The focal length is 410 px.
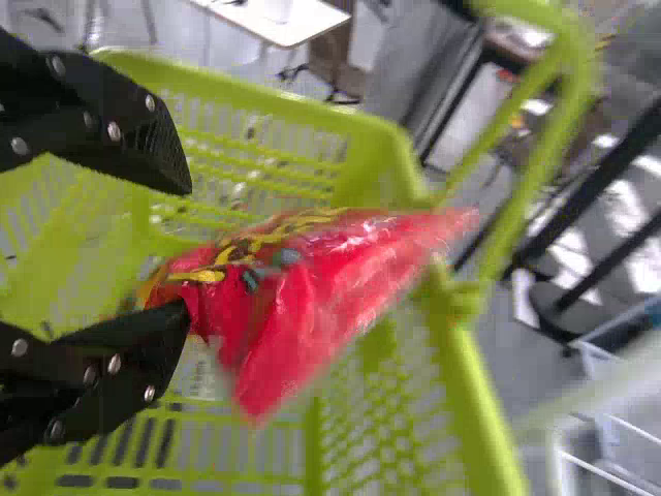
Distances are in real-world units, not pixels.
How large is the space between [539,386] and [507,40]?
1259mm

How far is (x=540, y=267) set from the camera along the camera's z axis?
6.929 feet

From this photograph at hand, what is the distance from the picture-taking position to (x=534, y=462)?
1.368m

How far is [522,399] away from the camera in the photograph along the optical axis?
151.5 centimetres

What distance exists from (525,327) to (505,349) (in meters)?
0.213

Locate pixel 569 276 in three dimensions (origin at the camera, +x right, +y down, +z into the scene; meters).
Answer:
(1.282, 0.169, 2.211)

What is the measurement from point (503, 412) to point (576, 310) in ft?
2.613

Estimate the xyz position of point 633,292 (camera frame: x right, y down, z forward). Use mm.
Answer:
(1736, 277, 2345)

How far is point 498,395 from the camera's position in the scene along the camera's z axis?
4.893 feet

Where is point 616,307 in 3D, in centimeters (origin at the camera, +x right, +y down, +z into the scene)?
(151.8, 33.5, 217.9)

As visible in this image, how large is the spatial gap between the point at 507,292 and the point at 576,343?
355 mm

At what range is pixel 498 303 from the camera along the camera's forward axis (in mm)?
1862

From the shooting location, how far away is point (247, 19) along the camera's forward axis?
113.7 centimetres

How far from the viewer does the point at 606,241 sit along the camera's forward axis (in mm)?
2695

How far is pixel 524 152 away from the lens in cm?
208.5

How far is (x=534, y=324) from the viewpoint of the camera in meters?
1.830
